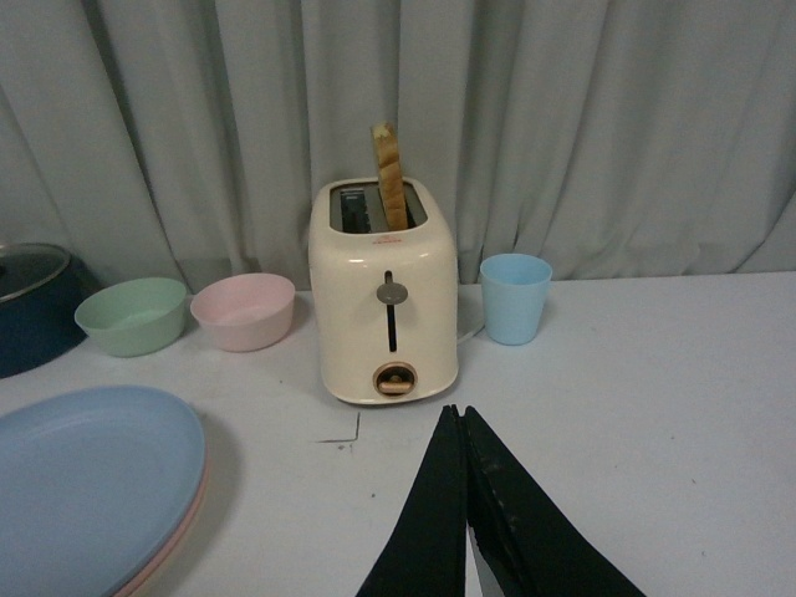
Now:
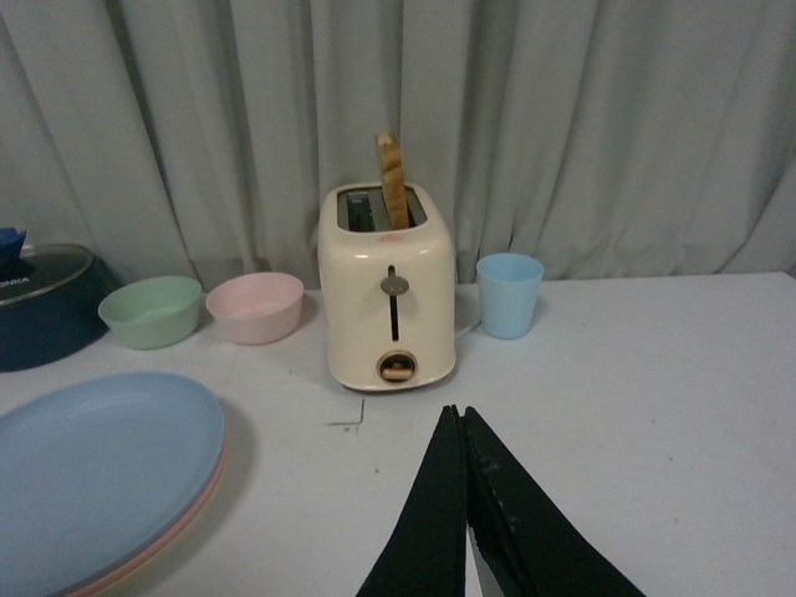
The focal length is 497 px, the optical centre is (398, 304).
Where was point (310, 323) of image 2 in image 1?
[302, 328]
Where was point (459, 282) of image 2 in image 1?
[461, 283]
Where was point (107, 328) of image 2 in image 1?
[85, 335]
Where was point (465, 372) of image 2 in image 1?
[468, 382]
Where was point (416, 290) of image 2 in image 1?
[415, 297]
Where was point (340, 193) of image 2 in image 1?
[333, 189]
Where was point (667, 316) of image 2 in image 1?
[682, 320]
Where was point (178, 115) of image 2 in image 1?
[158, 105]
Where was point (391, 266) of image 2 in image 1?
[388, 272]
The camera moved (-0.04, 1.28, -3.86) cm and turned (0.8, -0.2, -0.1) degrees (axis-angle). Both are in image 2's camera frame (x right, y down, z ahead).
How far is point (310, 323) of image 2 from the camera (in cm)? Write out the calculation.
In image 1: (302, 328)
Lens distortion: small
With the camera's turn undone = (302, 328) rotated by (-0.8, 0.2, 0.1) degrees = (304, 335)
Disparity in y = 335 − 323 = 12 px
Pixels from centre = 335 − 304 = 31 px
Depth = (focal length × move down − pixels from centre × move ahead) / disparity = (497 × 1.28 − 31 × (-3.86)) / 12 = (636.16 − (-119.66)) / 12 = 755.82 / 12 = 63.0 cm
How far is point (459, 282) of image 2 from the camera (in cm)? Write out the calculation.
In image 1: (461, 283)
Lens distortion: small
With the camera's turn undone = (461, 283) rotated by (-0.8, 0.2, 0.1) degrees = (463, 290)
Disparity in y = 290 − 282 = 8 px, too small to triangulate
Depth by eye ≈ 71.0 cm
